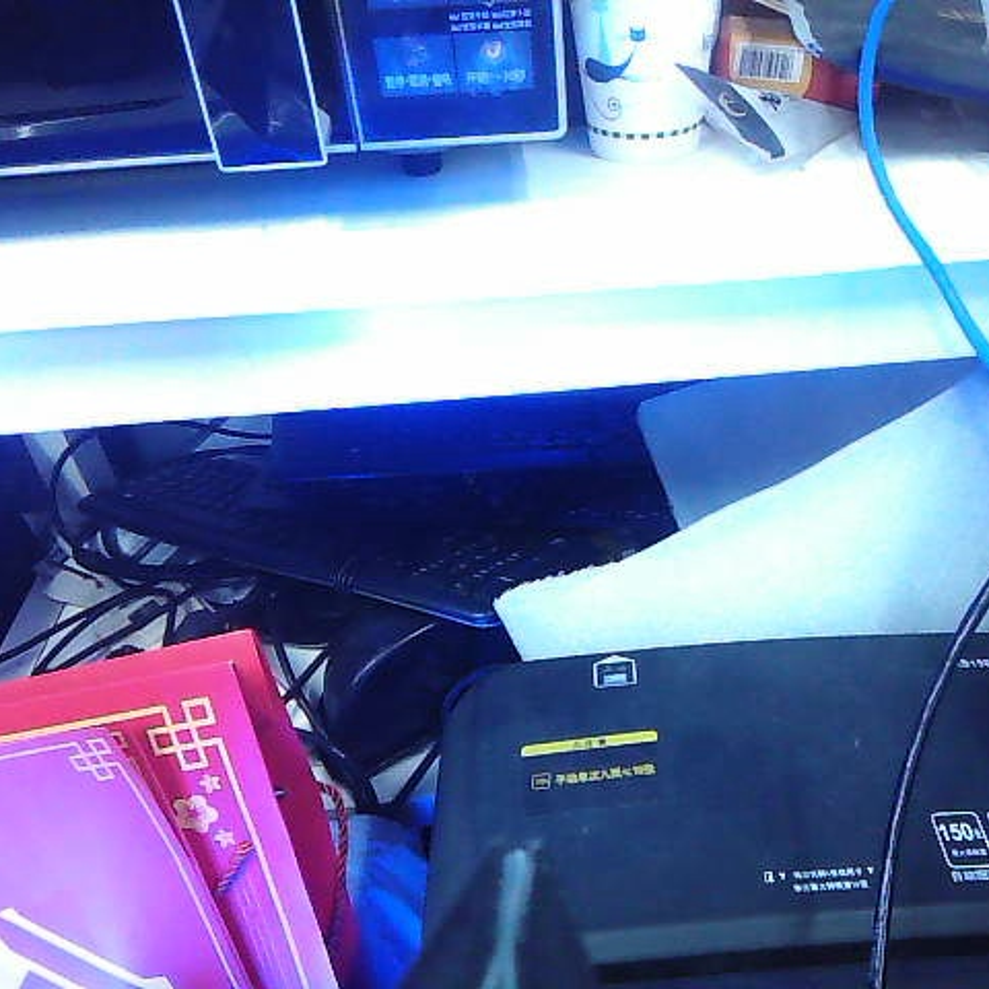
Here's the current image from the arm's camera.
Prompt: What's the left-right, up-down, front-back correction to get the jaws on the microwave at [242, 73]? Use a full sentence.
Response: The fingertips will meet the microwave at [242, 73] after a gripper-frame move of 4.5 inches left, 1.5 inches up and 10.5 inches forward.

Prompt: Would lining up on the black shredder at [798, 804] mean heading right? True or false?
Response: true

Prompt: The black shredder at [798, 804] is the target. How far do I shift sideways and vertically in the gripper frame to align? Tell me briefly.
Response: Move 3.6 inches right and 10.0 inches down.

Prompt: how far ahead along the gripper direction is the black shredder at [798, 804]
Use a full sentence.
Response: Along the gripper's pointing direction, the black shredder at [798, 804] lies ahead of the fingertips by 8.7 inches.

